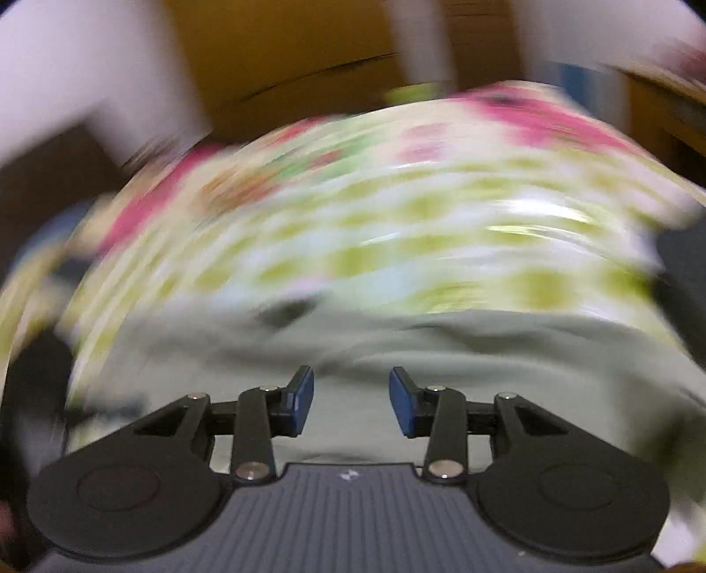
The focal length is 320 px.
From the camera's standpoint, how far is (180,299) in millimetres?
470

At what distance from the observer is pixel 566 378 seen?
0.221m

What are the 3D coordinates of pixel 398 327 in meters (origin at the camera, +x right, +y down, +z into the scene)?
(0.050, 0.034, 0.327)

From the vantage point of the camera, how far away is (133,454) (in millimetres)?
51

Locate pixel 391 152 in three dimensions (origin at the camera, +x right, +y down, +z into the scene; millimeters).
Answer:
(97, -319, 690)

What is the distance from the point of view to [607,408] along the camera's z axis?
0.606ft

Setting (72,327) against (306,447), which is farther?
(72,327)

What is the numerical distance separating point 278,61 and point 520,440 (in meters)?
2.432

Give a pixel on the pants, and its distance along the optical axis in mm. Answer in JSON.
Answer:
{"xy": [441, 366], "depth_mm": 275}

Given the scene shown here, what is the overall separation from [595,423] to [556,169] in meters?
0.476

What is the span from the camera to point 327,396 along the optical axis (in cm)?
29.3

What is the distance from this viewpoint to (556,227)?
1.203ft

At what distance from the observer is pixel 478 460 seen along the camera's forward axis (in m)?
0.184

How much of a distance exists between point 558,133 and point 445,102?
18.78 inches

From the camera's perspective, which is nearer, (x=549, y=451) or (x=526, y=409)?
(x=549, y=451)

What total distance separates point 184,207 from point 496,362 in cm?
92.8

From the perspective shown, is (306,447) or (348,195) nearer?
(306,447)

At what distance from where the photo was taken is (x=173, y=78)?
1807 millimetres
